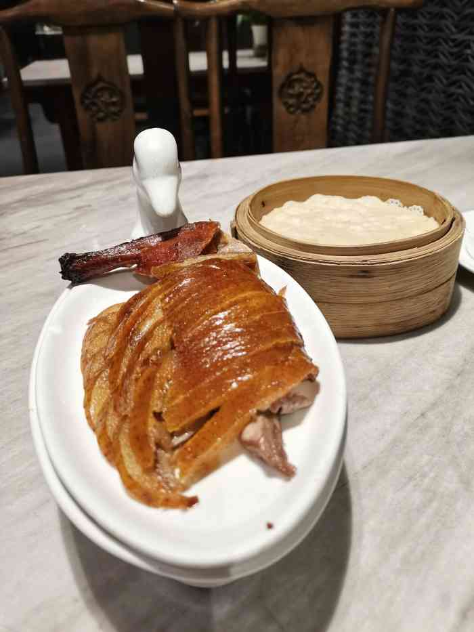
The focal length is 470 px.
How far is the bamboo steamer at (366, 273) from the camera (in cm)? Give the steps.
Edge pixels: (231, 233), (464, 233)
Physical size ~ 21.1 cm
Size in the image = 464 - 231 = 233 px
Distance from the camera = focal length * physical size / size in the image = 470 * 21.1 / 233 = 42.6 cm
